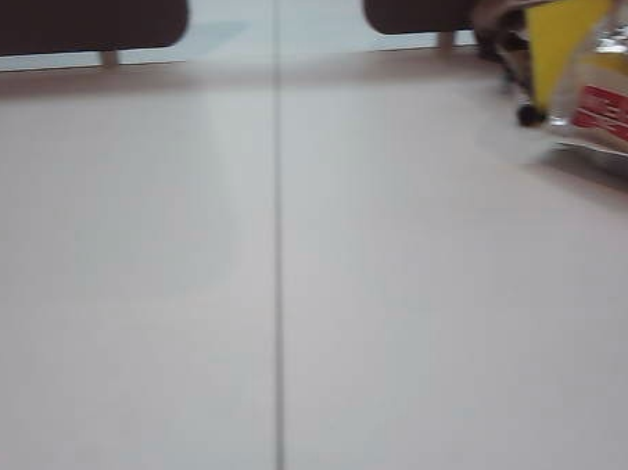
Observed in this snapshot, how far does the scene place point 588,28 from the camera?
553 mm

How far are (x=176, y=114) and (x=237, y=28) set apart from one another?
0.325 m

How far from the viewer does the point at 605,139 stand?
450 mm

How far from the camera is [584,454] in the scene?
10.17 inches

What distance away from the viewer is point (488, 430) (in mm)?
270

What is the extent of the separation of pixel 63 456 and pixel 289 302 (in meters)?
0.140

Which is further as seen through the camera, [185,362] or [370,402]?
[185,362]

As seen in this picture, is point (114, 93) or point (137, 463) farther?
point (114, 93)

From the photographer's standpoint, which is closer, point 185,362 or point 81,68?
point 185,362

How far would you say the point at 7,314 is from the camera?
1.133 ft

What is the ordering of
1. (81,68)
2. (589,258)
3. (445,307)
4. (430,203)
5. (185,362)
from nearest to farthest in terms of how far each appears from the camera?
(185,362) < (445,307) < (589,258) < (430,203) < (81,68)

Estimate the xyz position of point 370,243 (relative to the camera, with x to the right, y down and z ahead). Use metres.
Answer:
(0.036, 0.005, 0.401)

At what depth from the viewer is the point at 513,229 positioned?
0.410 meters

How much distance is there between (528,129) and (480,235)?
0.611 feet

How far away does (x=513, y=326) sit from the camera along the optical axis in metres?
0.328

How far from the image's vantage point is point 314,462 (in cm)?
25.6

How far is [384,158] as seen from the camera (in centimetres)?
51.1

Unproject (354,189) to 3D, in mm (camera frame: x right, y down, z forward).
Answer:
(29, -33, 466)

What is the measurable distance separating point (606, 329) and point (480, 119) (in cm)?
28.9

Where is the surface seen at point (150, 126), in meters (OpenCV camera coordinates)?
(-0.152, -0.100, 0.584)

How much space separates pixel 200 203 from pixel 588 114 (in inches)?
11.08

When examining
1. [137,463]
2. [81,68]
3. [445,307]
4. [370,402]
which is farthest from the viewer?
[81,68]

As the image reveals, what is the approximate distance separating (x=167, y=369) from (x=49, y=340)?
0.071 m
